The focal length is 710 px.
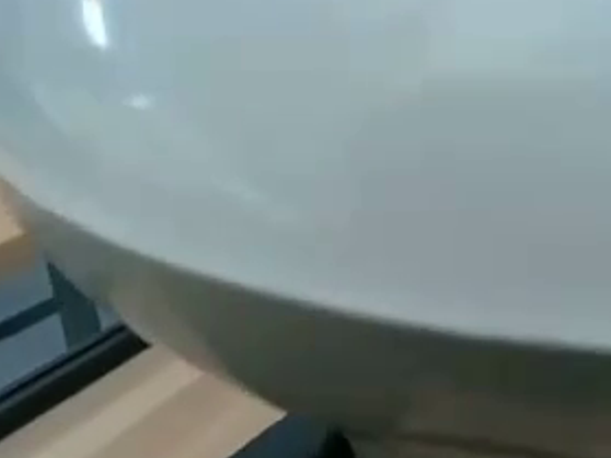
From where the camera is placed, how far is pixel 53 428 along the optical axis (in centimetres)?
45.1

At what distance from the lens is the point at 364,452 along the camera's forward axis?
8.3 cm

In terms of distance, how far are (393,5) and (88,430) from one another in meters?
0.437

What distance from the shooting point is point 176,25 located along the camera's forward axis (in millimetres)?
65

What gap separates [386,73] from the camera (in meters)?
0.058

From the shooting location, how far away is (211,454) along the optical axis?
427 mm

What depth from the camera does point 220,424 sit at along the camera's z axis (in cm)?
44.9

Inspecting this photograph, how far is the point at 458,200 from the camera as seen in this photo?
5.4cm

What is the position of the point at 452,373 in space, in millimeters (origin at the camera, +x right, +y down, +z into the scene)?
(11, 10, 50)

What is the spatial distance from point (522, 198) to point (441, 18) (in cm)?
1.7

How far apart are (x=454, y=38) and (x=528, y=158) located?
12mm

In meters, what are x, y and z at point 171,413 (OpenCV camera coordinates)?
(-0.084, 0.118, 0.459)

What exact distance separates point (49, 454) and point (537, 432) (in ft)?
1.416

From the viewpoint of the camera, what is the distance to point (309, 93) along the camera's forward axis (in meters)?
0.059

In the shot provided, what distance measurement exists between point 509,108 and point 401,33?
0.036 ft

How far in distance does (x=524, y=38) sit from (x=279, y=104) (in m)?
0.020

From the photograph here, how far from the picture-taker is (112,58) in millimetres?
66

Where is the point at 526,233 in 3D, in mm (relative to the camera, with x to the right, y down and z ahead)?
(17, 0, 52)
